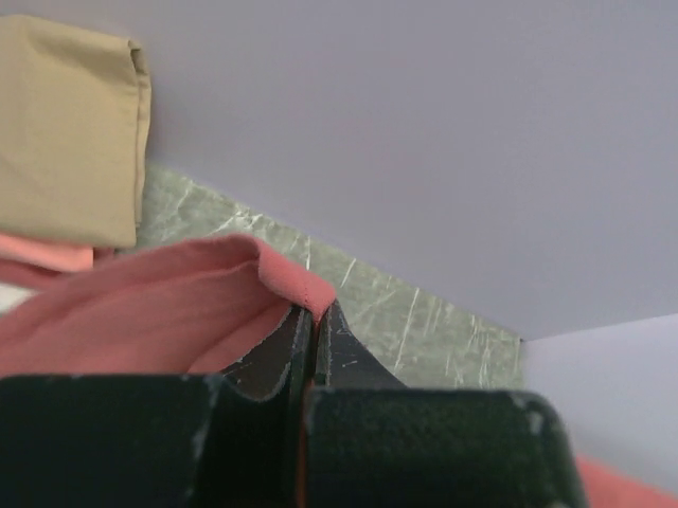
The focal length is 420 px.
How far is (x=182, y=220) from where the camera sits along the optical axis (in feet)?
1.754

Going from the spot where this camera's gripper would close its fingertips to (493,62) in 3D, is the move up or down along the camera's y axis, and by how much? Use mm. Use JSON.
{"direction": "up", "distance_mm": 193}

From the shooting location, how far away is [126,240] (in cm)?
40.5

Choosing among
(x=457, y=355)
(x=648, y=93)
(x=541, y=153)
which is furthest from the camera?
(x=457, y=355)

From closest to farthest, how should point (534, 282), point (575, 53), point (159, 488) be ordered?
1. point (159, 488)
2. point (575, 53)
3. point (534, 282)

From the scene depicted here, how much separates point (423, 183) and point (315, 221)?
7.02 inches

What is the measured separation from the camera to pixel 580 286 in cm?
69.9

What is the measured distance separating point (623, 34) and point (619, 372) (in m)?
0.660

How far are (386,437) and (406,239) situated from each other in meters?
0.618

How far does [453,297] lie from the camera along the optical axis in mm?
793

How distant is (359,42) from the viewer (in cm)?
37.1

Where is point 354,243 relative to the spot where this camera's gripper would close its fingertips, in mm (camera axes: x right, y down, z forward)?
(33, -38, 516)

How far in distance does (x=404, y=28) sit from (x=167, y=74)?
245mm

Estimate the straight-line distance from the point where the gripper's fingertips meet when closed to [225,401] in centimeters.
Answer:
11.0

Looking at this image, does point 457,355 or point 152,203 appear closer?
point 152,203

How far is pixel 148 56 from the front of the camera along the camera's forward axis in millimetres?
412

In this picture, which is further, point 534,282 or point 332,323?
point 534,282

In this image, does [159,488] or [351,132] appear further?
[351,132]

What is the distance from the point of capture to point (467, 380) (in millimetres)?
769

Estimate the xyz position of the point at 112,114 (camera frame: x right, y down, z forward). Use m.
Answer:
(-0.229, -0.145, 0.418)

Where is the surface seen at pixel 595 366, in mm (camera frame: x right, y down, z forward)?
(507, 216, 806)

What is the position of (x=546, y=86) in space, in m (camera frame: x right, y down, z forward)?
(0.195, -0.160, 0.384)

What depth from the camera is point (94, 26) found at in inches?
15.37

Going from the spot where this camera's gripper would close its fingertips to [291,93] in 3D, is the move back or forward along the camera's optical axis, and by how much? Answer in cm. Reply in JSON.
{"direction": "forward", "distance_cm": 28.0}

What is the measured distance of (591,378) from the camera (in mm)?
803

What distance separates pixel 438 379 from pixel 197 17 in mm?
632

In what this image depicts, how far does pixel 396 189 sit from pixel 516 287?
336 mm
